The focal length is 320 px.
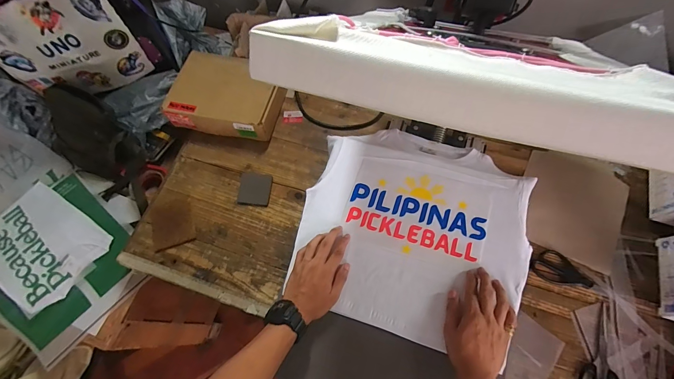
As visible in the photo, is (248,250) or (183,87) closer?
(248,250)

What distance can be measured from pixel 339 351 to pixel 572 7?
0.903 meters

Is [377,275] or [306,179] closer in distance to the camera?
[377,275]

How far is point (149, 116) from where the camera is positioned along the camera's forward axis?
2.886ft

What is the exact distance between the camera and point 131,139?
2.701ft

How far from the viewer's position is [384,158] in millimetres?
661

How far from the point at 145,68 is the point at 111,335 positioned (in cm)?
68.6

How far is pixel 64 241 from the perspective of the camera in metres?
0.807

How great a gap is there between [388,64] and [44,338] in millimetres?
997

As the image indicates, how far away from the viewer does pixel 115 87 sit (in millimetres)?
876

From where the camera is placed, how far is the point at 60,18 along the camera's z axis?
2.296ft

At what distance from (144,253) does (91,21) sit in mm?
535

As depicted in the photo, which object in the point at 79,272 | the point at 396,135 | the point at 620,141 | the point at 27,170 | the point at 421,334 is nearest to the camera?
the point at 620,141

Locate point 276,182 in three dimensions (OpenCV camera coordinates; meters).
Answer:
(-0.148, -0.018, 0.787)

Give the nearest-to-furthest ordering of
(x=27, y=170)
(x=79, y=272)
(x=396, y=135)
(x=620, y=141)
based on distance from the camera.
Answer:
(x=620, y=141) → (x=396, y=135) → (x=79, y=272) → (x=27, y=170)

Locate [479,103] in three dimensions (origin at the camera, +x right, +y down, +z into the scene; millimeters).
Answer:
(109, -66, 247)

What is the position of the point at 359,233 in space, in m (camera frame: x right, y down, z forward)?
(0.042, 0.083, 0.603)

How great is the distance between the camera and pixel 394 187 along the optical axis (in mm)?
632

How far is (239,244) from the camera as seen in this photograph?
740 millimetres

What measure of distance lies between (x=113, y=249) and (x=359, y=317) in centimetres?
67.5

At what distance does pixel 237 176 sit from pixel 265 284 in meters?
0.278

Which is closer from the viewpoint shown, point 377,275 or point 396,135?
point 377,275

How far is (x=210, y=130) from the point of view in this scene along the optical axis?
813 mm
